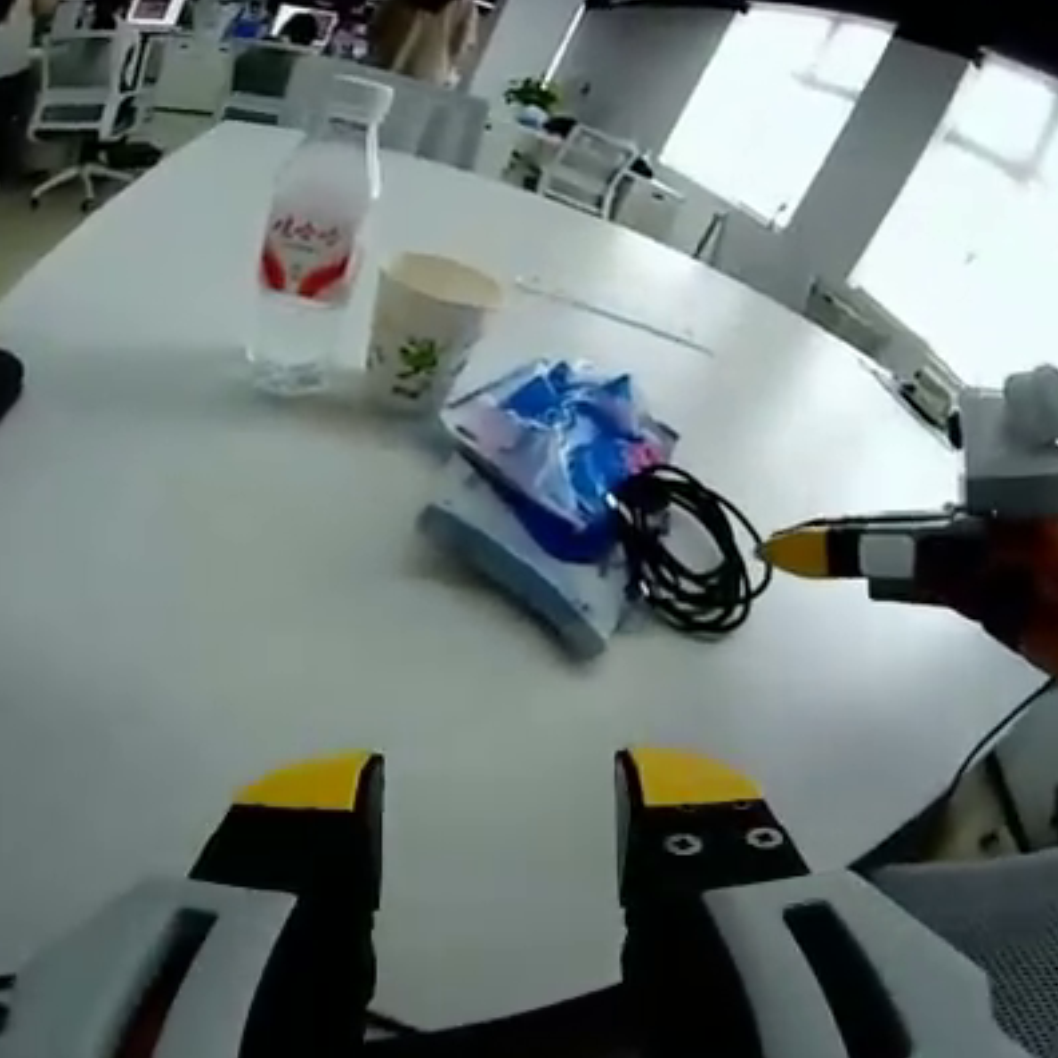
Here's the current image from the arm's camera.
Estimate the width of the paper cup: is it below 4 cm? Answer yes or no.
Answer: no
In the camera's frame, what displacement brings the paper cup seen at x=439, y=300 to where the blue plastic packet seen at x=557, y=431 is? Give left/right, up/down and forward/back.
Answer: 5.8 cm to the right, 6.7 cm down and 0.4 cm forward
